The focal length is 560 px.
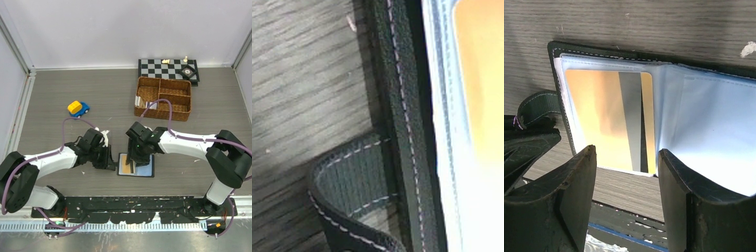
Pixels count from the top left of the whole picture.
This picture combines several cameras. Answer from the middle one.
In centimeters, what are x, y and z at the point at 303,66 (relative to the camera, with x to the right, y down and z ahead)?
(-1.6, -1.2, 12.2)

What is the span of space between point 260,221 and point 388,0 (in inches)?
2.27

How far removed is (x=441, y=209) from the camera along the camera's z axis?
0.145 metres

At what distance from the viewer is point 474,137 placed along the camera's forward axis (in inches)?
5.60

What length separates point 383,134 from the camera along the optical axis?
138 millimetres

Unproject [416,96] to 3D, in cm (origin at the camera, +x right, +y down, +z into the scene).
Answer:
(0.9, -0.6, 13.0)

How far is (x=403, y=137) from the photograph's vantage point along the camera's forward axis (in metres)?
0.134

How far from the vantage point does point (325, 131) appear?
5.16 inches

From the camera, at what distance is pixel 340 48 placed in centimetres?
12.6

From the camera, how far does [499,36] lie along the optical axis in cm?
13.6

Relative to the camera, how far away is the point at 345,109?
132mm

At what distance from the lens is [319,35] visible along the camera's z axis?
0.122m

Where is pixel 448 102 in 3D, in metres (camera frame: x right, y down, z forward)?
(0.017, -0.005, 0.134)

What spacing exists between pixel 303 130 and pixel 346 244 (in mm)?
28
